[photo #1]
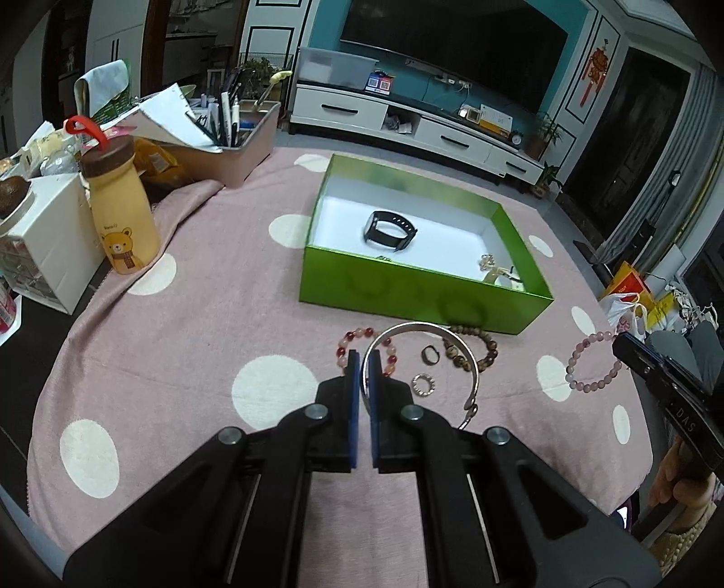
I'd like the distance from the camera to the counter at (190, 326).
Estimated at 21.9 cm.
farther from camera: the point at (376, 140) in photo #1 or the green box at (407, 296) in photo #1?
The point at (376, 140) in photo #1 is the farther one.
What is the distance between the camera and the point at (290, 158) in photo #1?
Looks like 46.6 cm.
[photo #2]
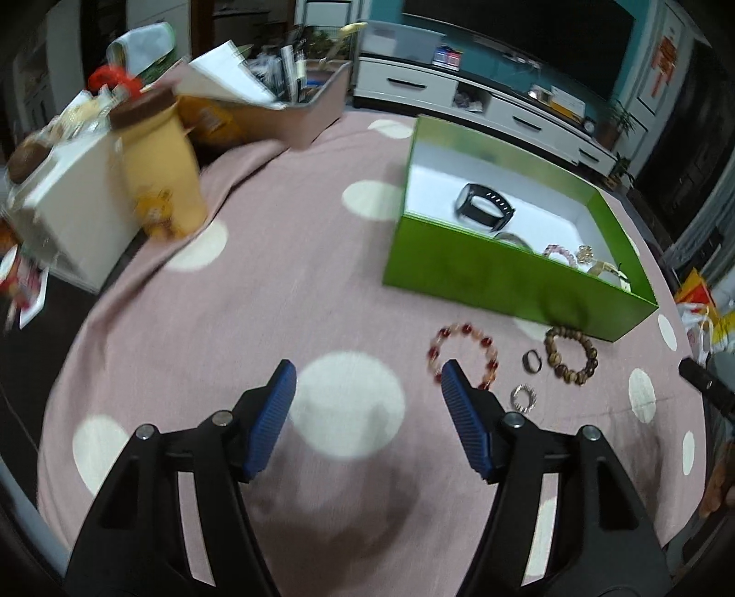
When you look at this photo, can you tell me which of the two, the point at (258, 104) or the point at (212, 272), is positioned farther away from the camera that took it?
The point at (258, 104), by depth.
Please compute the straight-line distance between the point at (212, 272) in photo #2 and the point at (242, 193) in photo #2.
About 10.7 cm.
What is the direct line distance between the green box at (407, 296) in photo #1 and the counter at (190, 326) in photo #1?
Looks like 20.6 cm.
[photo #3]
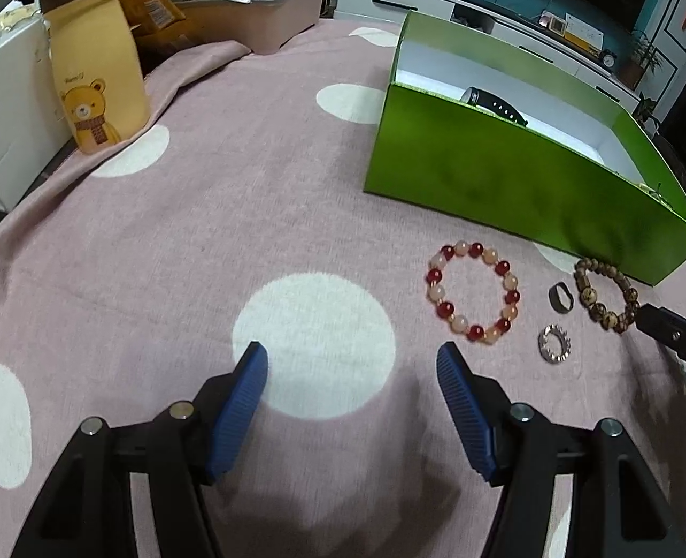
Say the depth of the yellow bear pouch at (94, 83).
Around 14.2 cm.
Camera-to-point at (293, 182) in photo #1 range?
41.3 cm or so.
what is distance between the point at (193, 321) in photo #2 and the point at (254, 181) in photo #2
I get 17.7 cm.
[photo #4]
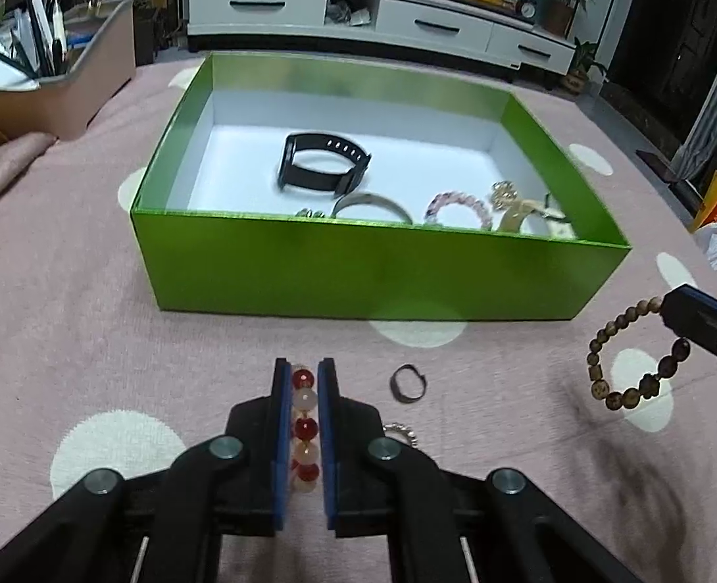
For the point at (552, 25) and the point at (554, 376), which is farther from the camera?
It's the point at (552, 25).
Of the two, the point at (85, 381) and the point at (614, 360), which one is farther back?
My answer is the point at (614, 360).
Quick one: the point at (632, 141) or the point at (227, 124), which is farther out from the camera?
It would be the point at (632, 141).
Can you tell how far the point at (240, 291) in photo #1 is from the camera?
The camera is 25.9 cm from the point at (240, 291) in photo #1.
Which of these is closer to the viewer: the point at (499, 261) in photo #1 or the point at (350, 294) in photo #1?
The point at (350, 294) in photo #1.
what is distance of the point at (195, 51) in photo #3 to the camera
It's roughly 23.9 cm from the lens.
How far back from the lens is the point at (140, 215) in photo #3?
Maybe 16.2 cm.
